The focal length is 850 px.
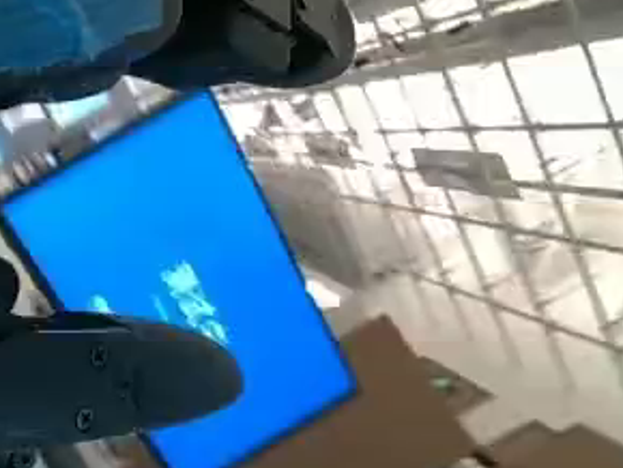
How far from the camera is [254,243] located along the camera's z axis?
1247mm

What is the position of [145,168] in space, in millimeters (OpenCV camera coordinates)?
(-232, -91, 1156)

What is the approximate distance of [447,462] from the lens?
4138 millimetres

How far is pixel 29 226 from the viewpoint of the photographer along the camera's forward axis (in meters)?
1.111

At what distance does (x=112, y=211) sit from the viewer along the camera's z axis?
115.3 centimetres

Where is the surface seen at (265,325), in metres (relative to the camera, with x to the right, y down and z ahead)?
(-0.072, 0.139, 1.280)

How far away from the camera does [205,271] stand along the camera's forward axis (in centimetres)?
122.6

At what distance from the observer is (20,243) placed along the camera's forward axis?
1120 mm

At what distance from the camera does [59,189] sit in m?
1.116

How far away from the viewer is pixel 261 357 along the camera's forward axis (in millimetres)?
1290

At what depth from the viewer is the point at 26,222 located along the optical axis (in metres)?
1.108
